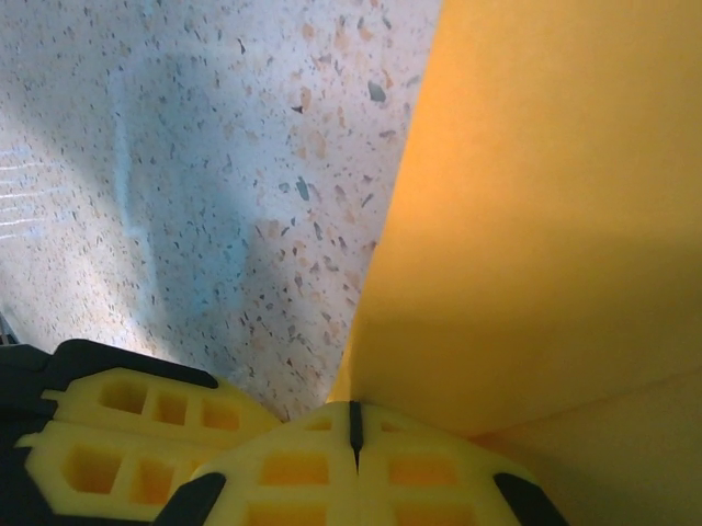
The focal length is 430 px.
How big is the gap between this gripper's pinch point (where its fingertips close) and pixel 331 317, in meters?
0.02

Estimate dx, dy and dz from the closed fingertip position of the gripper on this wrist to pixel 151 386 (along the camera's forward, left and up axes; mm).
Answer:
(13, 51, 5)

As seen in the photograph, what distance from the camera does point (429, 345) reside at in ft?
0.24

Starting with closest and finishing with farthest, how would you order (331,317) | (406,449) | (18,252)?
(406,449)
(331,317)
(18,252)

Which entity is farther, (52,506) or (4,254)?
(4,254)

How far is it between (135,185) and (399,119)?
0.358 feet

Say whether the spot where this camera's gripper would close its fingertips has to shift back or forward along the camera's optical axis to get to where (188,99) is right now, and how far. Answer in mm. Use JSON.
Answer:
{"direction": "forward", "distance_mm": 18}

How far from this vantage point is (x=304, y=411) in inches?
4.40

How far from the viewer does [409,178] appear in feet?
0.23

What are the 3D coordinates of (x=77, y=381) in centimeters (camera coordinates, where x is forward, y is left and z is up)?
(9.7, 6.3, -2.6)

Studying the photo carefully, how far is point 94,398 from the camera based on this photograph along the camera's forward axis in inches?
3.75

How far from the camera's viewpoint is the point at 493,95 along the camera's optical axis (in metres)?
0.06

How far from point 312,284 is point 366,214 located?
0.02 m

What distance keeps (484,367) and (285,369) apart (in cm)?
6.0

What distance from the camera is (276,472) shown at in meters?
0.07

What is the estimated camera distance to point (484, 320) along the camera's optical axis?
66 mm

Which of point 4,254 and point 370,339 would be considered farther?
point 4,254

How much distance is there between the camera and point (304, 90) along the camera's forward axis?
84 mm

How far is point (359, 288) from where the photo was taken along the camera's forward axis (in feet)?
0.29

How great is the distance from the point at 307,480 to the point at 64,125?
7.06 inches

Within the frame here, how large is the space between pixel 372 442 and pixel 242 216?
6.4 cm

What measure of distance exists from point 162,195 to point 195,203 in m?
0.02

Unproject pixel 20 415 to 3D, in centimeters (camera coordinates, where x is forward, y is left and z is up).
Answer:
(8.6, 6.7, -3.0)

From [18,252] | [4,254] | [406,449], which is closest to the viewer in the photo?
[406,449]

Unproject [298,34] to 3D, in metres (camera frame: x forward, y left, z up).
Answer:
(0.081, 0.010, 0.044)

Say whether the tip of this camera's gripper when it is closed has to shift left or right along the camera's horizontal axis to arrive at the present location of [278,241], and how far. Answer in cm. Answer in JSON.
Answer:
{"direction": "left", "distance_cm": 1.9}

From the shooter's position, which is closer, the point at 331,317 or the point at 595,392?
the point at 595,392
